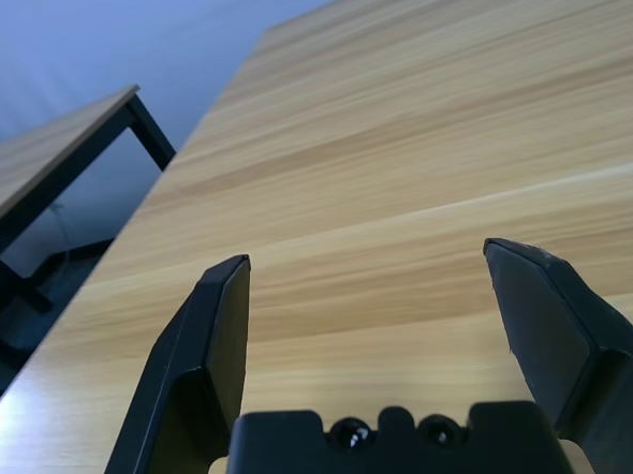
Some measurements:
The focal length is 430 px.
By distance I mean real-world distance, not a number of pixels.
The spot at pixel (141,224) lies at a distance from the spot at pixel (457,61) of about three hundred forty-eight millimetres.
Relative to the camera, the spot at pixel (141,224) is deeper than the spot at pixel (599,372) by three hundred twenty-six millimetres.
The spot at pixel (352,182) sits three hundred seventeen millimetres from the camera.
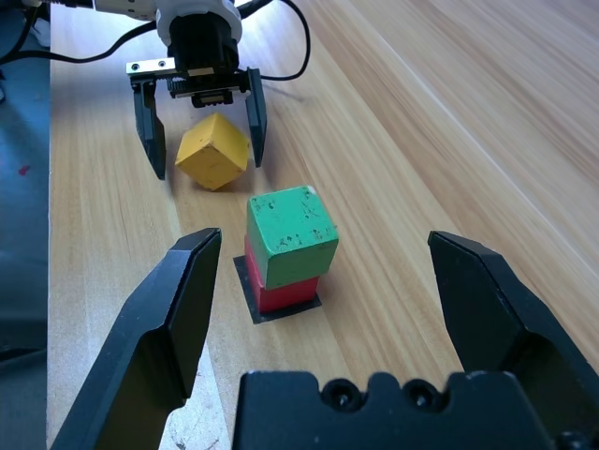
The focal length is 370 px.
The spot at pixel (532,364) lies at a distance from the spot at pixel (531,204) of about three hundred thirteen millimetres.
The spot at pixel (454,367) sits two hundred forty millimetres from the camera.
